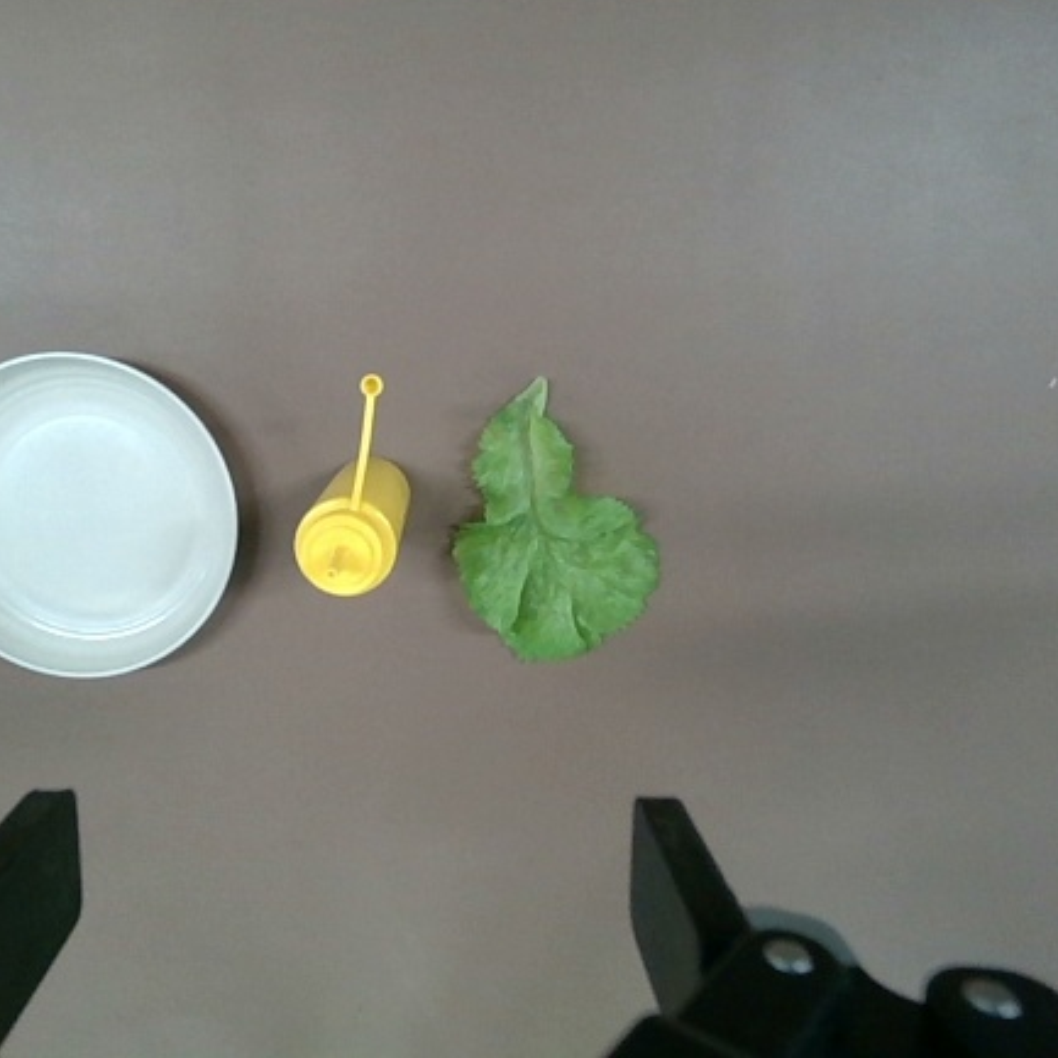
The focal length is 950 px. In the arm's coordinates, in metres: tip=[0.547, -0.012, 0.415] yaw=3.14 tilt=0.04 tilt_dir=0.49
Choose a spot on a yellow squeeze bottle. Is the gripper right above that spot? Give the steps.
Yellow squeeze bottle: pixel (353, 531)
Spot straight below the gripper: (424, 481)
Gap right in the picture ≈ -0.029 m
Gap up in the picture ≈ -0.001 m
Picture right, in the arm's axes = (cos(yaw), sin(yaw)) = (cos(3.14), sin(3.14)) = (-1.000, 0.002)
Picture up, in the arm's axes = (-sin(yaw), cos(yaw)) = (-0.002, -1.000)
Move = gap right × picture right + gap up × picture up = -0.029 × (-1.000, 0.002) + (-0.001) × (-0.002, -1.000) = (0.029, 0.001) m
Target = tip + move = (0.547, -0.012) + (0.029, 0.001) = (0.576, -0.011) m
Distance to move = √(0.029² + 0.001²) = 0.029 m
Lined up (within 0.02 m)? 0.029 ≥ 0.02, so no
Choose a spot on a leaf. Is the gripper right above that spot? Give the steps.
Leaf: pixel (558, 568)
Spot straight below the gripper: (424, 481)
Gap right in the picture ≈ 0.080 m
Gap up in the picture ≈ -0.053 m
Picture right, in the arm's axes = (cos(yaw), sin(yaw)) = (cos(3.14), sin(3.14)) = (-1.000, 0.002)
Picture up, in the arm's axes = (-sin(yaw), cos(yaw)) = (-0.002, -1.000)
Move = gap right × picture right + gap up × picture up = 0.080 × (-1.000, 0.002) + (-0.053) × (-0.002, -1.000) = (-0.080, 0.053) m
Target = tip + move = (0.547, -0.012) + (-0.080, 0.053) = (0.467, 0.041) m
Distance to move = √((-0.080)² + 0.053²) = 0.096 m
Lined up (within 0.02 m)? 0.096 ≥ 0.02, so no
